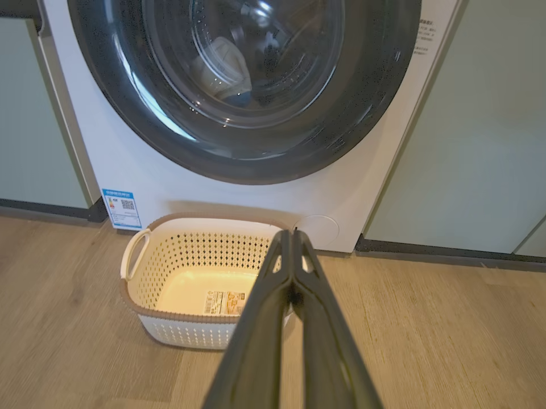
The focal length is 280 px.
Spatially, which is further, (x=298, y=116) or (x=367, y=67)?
(x=298, y=116)

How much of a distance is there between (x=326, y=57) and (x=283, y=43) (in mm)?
71

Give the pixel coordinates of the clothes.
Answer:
[219, 71]

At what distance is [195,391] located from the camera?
482 millimetres

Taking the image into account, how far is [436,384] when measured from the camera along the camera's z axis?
52.3 cm

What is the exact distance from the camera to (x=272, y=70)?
460 millimetres

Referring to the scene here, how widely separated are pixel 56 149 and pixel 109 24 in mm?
296

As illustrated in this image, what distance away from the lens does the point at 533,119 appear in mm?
470

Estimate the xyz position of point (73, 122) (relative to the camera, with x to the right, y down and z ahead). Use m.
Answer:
(-0.375, -0.154, 0.536)

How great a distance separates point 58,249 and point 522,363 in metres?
1.088

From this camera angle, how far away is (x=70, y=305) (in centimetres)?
57.9

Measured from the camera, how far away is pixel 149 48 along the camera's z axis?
45.3cm

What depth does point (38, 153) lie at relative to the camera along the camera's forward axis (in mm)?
581

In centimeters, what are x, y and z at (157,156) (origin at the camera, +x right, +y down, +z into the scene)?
(-22.8, -9.5, 56.6)

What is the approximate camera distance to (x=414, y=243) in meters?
0.693

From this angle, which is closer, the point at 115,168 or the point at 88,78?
the point at 88,78

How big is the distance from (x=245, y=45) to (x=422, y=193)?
1.503ft

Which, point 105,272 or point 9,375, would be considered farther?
point 105,272
